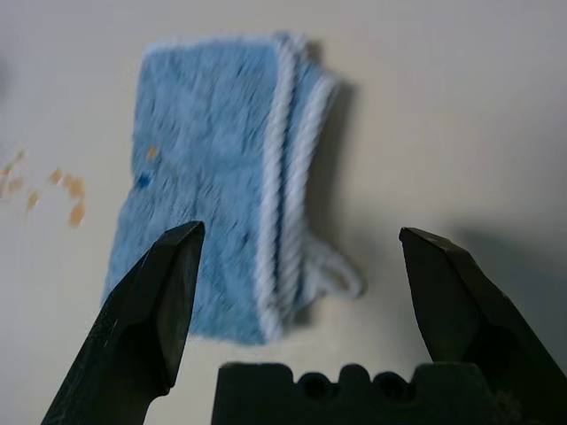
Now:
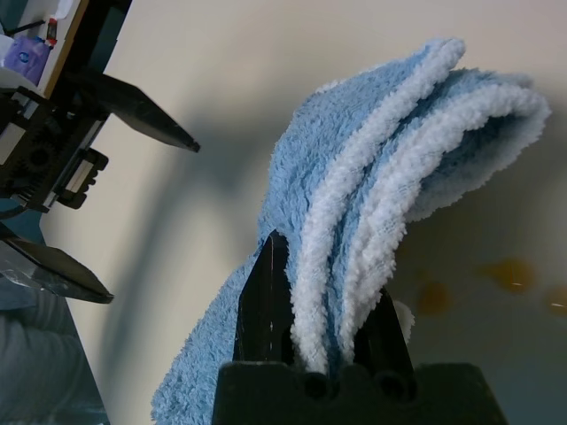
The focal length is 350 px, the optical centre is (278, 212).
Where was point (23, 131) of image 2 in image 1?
out of view
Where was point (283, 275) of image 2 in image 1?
on the gripper
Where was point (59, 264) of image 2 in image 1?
out of view
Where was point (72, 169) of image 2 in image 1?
out of view
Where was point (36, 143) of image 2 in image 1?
out of view
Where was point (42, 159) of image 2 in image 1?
out of view
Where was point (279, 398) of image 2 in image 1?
on the gripper
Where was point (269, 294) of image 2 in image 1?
on the gripper
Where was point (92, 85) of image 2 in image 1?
out of view
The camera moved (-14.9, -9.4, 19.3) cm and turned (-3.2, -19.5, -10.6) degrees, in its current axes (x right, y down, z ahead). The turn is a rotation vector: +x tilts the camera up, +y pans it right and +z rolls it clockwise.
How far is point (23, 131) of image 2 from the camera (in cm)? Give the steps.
Same point in image 1: out of view, so can't triangulate
Depth ≈ 18.1 cm
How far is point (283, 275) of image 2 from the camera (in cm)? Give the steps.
Same point in image 1: it moves with the camera, so can't triangulate
Depth ≈ 9.1 cm
